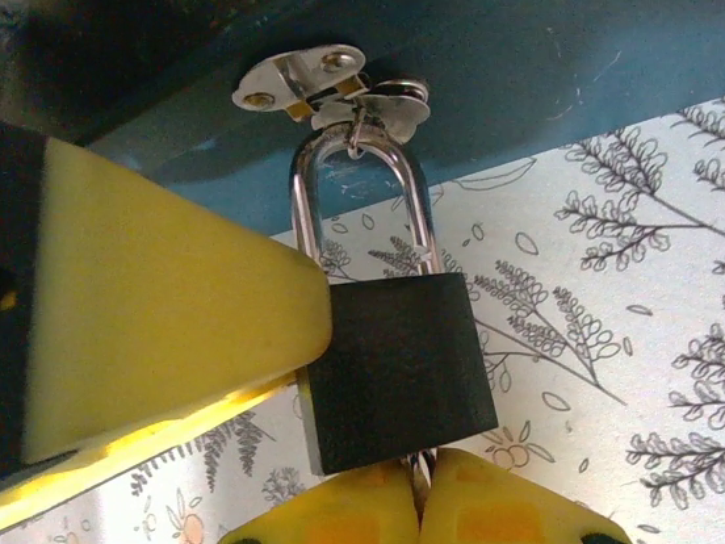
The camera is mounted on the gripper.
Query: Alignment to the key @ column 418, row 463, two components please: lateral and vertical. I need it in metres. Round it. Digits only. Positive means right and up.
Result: 0.00, 0.01
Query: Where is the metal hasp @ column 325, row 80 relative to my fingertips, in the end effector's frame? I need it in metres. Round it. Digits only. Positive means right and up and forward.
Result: -0.01, 0.07, 0.01
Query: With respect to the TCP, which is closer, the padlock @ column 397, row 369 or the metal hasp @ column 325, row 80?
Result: padlock
